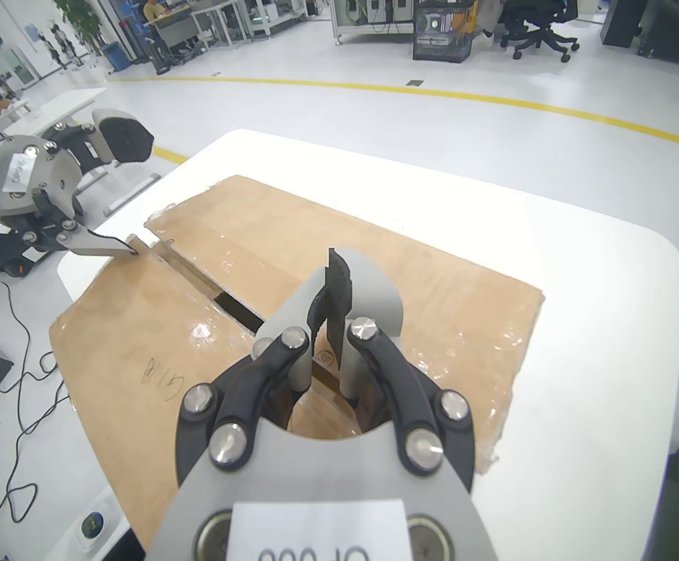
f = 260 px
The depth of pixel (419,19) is 2.091 meters.
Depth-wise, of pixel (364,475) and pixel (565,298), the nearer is pixel (364,475).
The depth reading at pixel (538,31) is 2.024 meters.
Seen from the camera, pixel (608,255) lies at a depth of 0.330 meters.
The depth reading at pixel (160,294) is 0.197 meters.
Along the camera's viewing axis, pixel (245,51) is 3.561 meters out.
